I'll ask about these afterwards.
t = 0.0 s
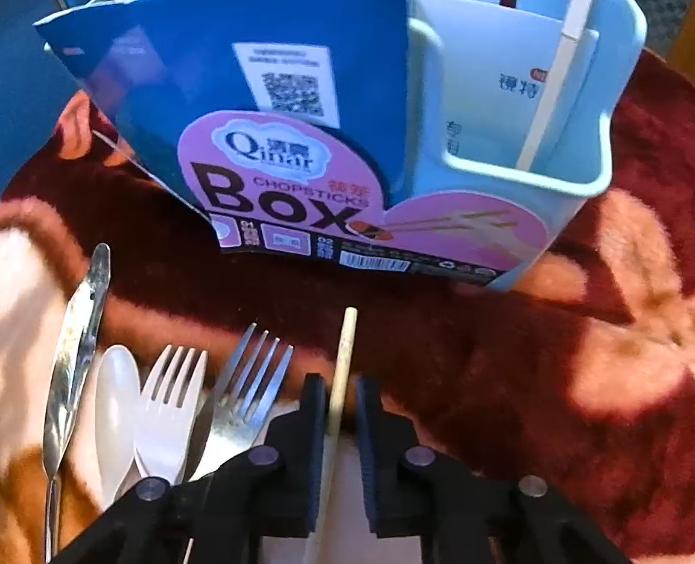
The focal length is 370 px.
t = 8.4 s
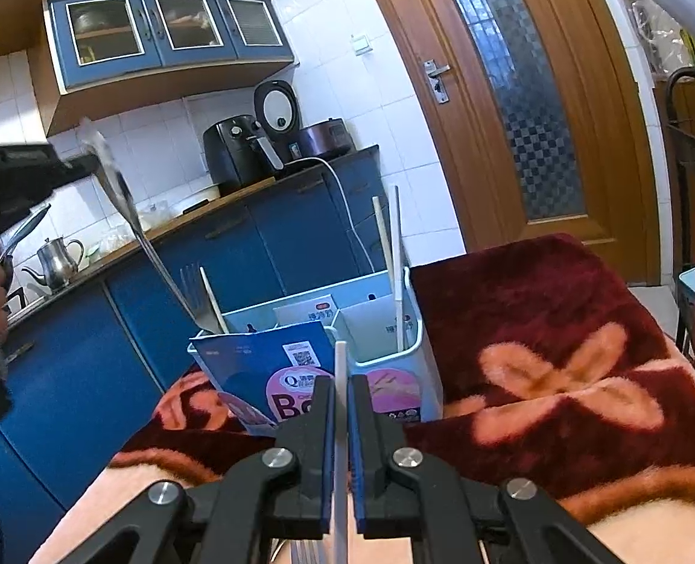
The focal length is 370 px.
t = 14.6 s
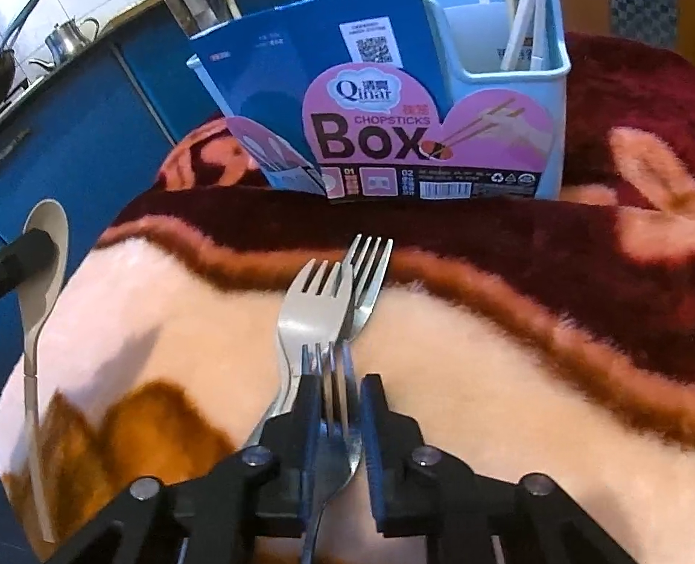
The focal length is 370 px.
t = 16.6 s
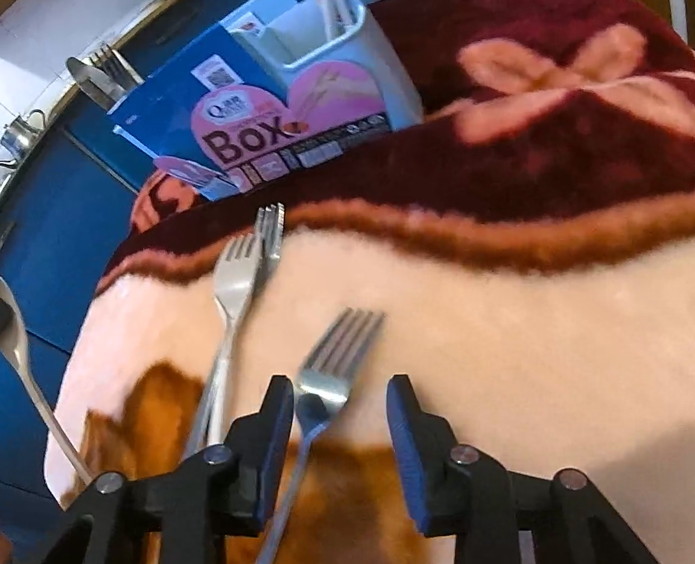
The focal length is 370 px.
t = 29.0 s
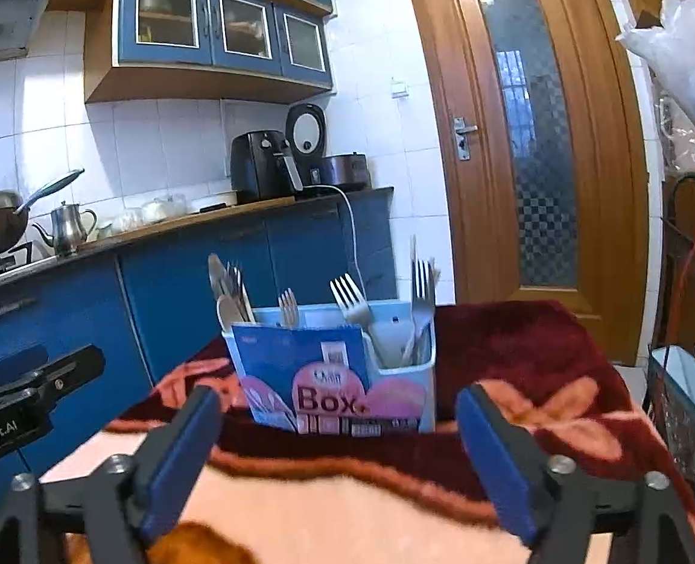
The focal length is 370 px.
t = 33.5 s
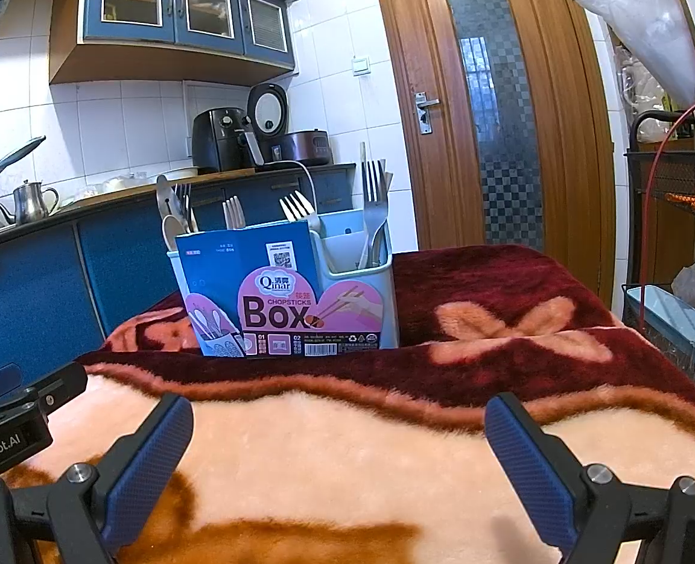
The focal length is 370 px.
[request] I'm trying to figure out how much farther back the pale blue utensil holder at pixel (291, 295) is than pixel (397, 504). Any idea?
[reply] Around 5.5 inches deeper.
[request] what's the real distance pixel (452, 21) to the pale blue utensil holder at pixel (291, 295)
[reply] Roughly 58.8 inches in a straight line.
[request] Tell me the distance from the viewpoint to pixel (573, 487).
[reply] Looks like 2.4 inches.
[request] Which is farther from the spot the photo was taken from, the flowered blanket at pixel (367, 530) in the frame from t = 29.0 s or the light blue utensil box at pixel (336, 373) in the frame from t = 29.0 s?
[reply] Farther: the light blue utensil box
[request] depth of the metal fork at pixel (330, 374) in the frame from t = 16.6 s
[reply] It's about 5.1 inches away.
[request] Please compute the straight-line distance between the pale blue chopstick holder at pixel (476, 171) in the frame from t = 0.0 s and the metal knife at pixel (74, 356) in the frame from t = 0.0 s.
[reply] My estimate is 6.9 inches.
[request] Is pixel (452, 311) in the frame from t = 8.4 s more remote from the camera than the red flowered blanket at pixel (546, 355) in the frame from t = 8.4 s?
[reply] Yes
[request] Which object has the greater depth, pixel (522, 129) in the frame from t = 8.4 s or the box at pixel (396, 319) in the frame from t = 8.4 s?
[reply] Pixel (522, 129) in the frame from t = 8.4 s is more distant.
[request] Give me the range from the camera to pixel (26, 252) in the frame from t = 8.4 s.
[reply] Maybe 33.4 inches.
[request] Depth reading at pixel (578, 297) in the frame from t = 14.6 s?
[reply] Somewhere near 4.9 inches.
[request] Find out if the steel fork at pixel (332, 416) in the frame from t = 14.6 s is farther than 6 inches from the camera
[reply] No
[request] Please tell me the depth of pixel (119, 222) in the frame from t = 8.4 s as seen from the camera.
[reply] Approximately 44.9 inches.
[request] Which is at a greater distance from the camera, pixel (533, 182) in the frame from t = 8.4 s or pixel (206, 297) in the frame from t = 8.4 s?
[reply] It's pixel (533, 182) in the frame from t = 8.4 s.
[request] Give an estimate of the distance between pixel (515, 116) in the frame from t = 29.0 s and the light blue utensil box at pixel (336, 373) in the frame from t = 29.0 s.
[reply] Straight line: 54.1 inches.
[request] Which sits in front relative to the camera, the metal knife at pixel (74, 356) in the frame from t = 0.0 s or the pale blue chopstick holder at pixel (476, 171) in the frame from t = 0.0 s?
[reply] The pale blue chopstick holder.
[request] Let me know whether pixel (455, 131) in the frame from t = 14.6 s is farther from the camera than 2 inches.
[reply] Yes
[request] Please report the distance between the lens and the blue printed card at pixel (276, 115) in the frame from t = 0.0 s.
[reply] 3.0 inches.
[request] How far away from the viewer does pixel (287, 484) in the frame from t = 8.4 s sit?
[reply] It's roughly 2.9 inches from the lens.
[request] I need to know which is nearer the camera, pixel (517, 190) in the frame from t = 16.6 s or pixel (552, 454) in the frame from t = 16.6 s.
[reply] That would be pixel (552, 454) in the frame from t = 16.6 s.
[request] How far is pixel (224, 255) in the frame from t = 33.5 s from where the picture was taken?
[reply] The depth is 10.9 inches.
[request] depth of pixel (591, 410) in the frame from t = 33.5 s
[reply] It's about 6.6 inches away.
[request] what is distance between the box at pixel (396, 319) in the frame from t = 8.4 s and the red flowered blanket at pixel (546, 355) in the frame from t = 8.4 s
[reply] Close to 5.4 inches.
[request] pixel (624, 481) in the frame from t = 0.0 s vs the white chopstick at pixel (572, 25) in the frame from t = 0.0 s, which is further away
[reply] Pixel (624, 481) in the frame from t = 0.0 s is more distant.
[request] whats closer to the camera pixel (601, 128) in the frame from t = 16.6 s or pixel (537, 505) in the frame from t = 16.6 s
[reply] Pixel (537, 505) in the frame from t = 16.6 s sits closer.
